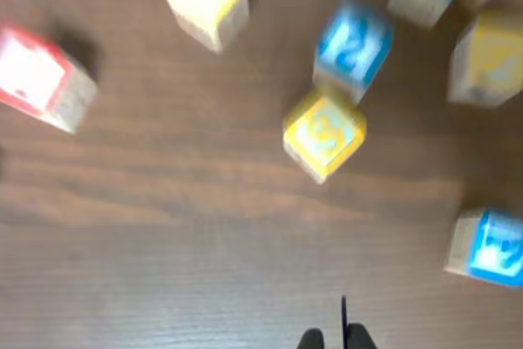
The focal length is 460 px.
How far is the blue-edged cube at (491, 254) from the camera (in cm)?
22.7
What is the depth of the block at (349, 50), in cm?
23.0
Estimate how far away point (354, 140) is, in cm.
22.5
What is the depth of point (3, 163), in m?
0.239
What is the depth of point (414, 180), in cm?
25.7
